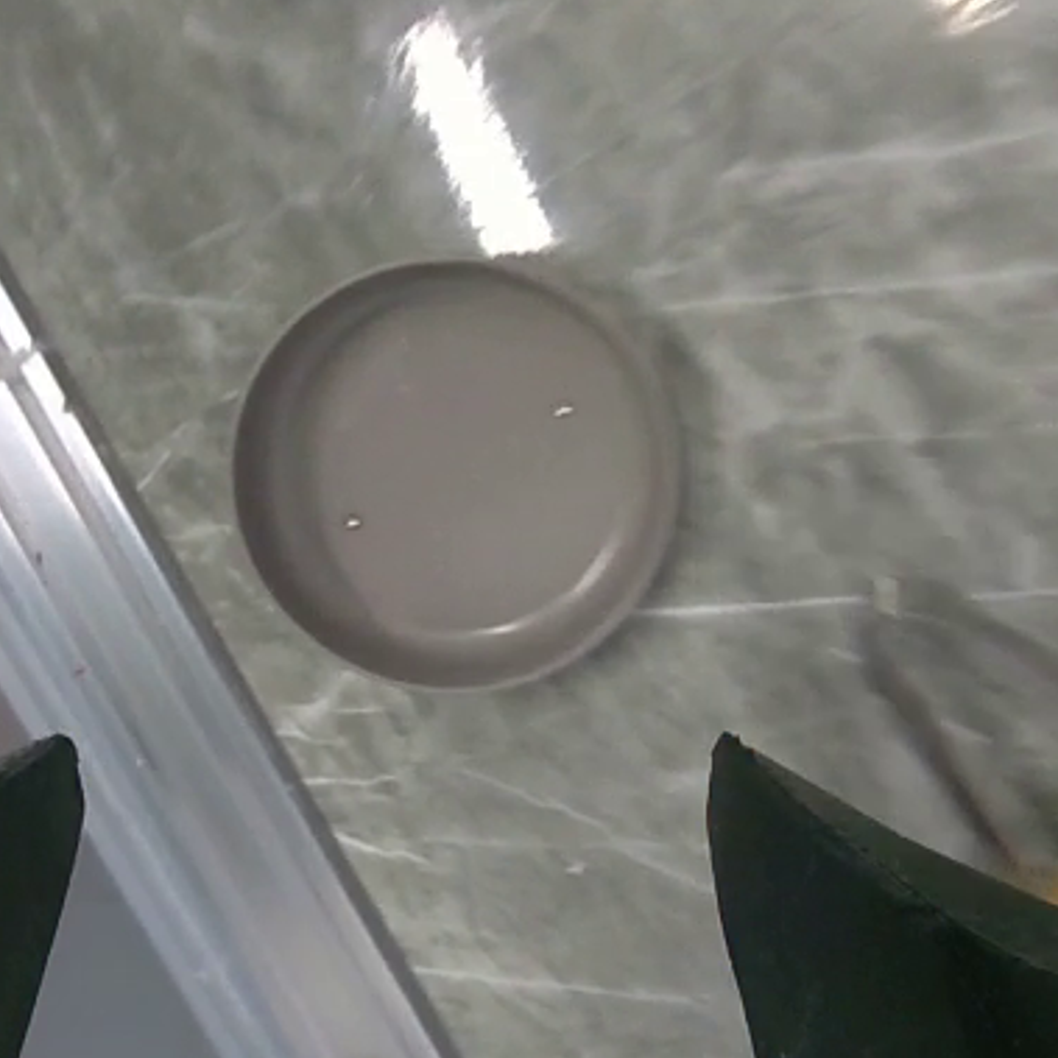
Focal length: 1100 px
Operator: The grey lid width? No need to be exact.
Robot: 5 inches
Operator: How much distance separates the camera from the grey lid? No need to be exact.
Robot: 12 inches
